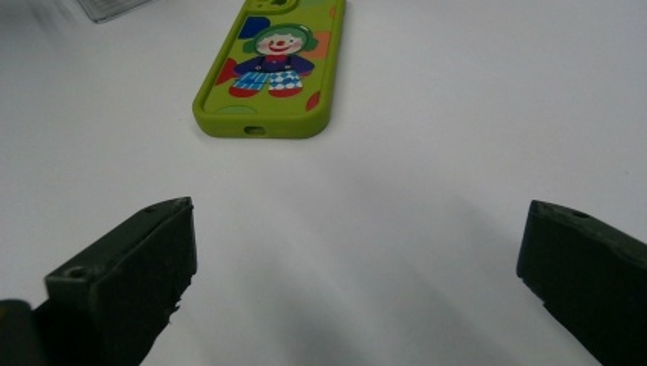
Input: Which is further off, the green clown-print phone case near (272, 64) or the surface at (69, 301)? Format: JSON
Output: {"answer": "green clown-print phone case near (272, 64)"}
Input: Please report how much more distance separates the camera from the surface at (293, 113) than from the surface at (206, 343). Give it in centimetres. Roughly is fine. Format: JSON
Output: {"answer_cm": 5}
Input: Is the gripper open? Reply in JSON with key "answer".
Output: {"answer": "yes"}
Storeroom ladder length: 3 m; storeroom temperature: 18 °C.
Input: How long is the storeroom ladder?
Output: The storeroom ladder is 3 m long.
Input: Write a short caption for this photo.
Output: A green phone case with a cheerful clown design lies on a pale tabletop beyond a robot's gripper.
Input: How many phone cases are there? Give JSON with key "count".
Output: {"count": 1}
